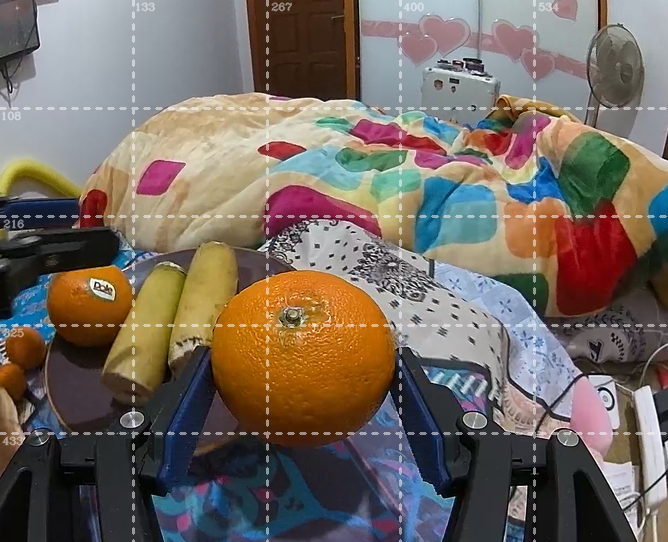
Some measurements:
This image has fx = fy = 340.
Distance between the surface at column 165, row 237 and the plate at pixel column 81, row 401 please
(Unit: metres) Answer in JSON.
{"estimate_m": 0.360}
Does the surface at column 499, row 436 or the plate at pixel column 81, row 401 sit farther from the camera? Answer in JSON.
{"estimate": "plate at pixel column 81, row 401"}
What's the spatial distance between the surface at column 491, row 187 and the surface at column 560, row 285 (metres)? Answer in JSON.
{"estimate_m": 0.193}
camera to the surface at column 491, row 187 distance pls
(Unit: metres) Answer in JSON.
{"estimate_m": 0.487}
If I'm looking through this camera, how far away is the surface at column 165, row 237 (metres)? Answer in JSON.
{"estimate_m": 0.468}
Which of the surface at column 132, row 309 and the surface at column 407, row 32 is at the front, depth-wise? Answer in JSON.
{"estimate": "surface at column 132, row 309"}
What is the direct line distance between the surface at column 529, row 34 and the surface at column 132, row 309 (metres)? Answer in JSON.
{"estimate_m": 2.106}
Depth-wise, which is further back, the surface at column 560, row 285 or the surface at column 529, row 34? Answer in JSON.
{"estimate": "surface at column 529, row 34"}
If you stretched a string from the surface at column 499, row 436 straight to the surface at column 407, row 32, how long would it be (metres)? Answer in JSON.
{"estimate_m": 2.013}
